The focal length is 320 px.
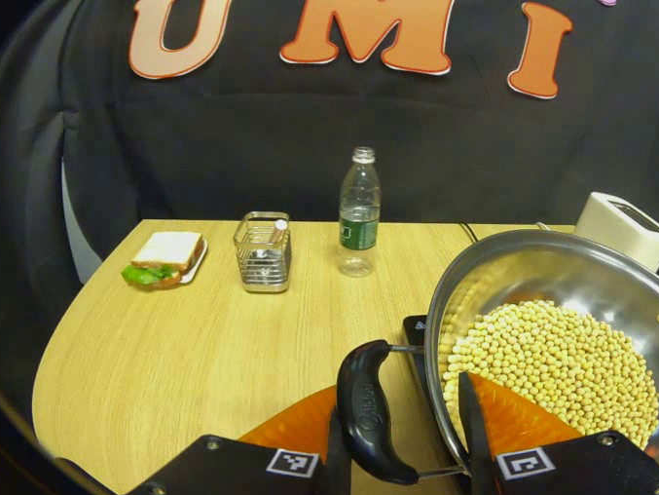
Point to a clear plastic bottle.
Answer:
[359, 207]

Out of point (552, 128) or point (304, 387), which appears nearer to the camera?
point (304, 387)

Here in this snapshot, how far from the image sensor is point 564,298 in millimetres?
224

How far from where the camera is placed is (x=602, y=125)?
53.0 cm

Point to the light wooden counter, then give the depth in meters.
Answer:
(172,362), 0.340 meters

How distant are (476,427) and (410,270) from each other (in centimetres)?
43.8

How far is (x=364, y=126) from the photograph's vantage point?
24.09 inches

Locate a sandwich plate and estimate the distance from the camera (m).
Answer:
(164, 257), 0.462 m

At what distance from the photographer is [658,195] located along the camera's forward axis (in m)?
0.597

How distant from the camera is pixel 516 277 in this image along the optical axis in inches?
9.01

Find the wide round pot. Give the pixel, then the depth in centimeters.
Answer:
(640, 304), 17.4 centimeters

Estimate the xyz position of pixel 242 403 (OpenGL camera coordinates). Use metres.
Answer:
(-0.106, -0.191, -0.294)

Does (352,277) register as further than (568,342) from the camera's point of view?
Yes

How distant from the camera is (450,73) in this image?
520 mm

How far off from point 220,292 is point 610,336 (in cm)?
50.1

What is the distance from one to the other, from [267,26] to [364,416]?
69.3 cm

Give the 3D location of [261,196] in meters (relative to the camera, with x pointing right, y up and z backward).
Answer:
(-0.169, 0.136, -0.736)

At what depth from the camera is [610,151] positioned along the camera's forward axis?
1.867ft

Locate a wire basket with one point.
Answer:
[262,251]

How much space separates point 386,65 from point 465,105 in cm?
20.0

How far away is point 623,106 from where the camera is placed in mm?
472

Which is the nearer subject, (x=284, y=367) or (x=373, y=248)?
(x=284, y=367)
